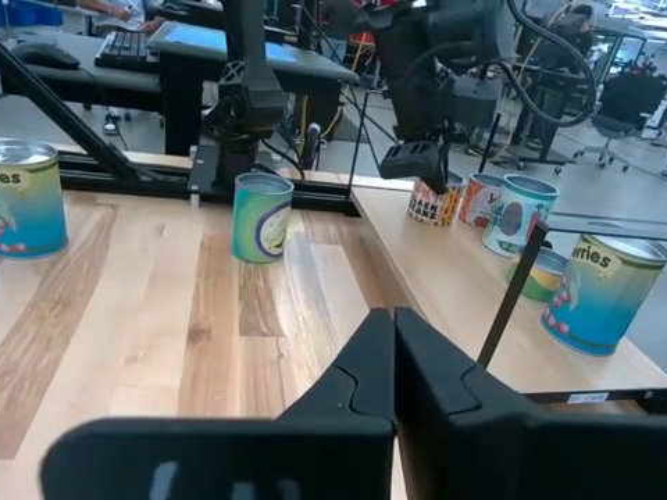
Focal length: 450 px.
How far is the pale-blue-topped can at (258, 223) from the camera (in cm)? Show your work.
Actual span ≈ 10.1 cm
Opposite edges: (253, 261), (266, 174)
Apparent span = √((266 - 253)² + (261 - 174)²) = 88 px
Depth = focal length × actual span / apparent span = 450 × 10.1 / 88 = 51.6 cm
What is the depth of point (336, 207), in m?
0.684
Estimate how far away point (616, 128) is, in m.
4.681
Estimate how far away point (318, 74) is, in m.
1.081
